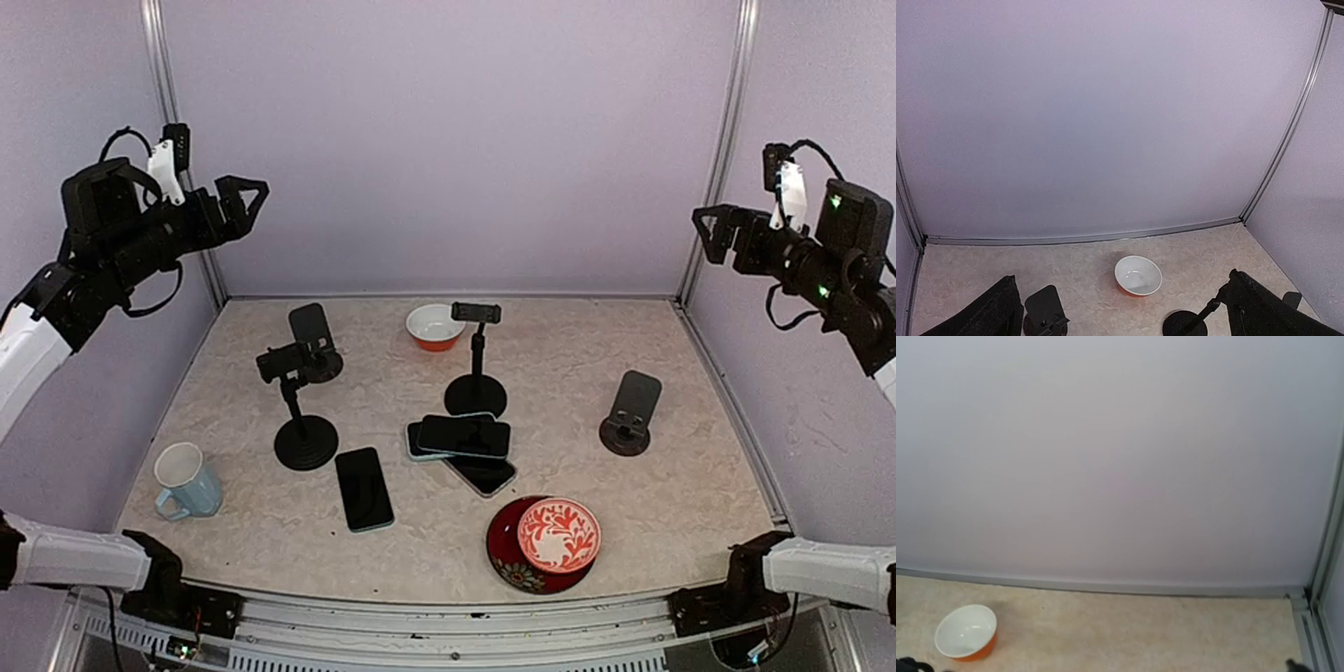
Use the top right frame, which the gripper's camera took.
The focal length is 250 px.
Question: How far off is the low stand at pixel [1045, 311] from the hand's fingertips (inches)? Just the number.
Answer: 15

